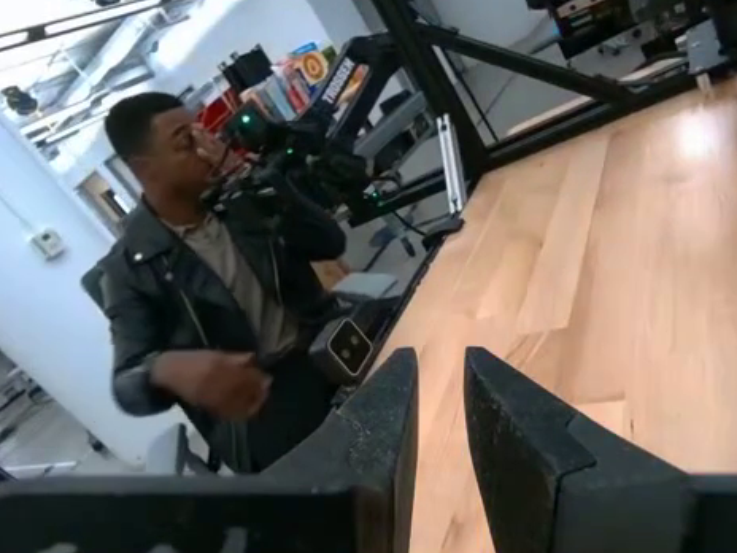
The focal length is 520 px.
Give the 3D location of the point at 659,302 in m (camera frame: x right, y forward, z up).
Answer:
(0.193, 0.330, -0.017)

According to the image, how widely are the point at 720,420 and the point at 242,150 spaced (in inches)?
29.91

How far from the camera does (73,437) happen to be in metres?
2.799

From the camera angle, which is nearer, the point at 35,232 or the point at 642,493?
the point at 642,493

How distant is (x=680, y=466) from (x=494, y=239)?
0.344 meters

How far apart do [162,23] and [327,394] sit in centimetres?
394.6

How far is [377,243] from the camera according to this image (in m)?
3.079

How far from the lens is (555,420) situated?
0.229 ft

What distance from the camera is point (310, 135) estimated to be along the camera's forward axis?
0.790 m

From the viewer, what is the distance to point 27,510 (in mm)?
36

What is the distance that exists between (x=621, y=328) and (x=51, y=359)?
2399mm

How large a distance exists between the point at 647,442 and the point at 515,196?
0.403m

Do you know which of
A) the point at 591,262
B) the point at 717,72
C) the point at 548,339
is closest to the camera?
the point at 548,339

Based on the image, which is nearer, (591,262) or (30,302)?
(591,262)

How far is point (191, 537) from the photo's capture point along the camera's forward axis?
3.6cm

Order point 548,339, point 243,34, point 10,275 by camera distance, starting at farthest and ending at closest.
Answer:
point 243,34 → point 10,275 → point 548,339

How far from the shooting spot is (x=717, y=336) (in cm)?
28.2

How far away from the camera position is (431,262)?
0.596 metres

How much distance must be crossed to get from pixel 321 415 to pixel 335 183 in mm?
458

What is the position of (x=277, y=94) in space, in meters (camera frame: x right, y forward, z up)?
(-0.415, 2.387, 0.835)

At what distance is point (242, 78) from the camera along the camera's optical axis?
11.283 feet

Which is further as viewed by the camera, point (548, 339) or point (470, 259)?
point (470, 259)

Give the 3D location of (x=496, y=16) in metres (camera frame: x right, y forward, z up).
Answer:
(0.831, 3.280, 1.680)
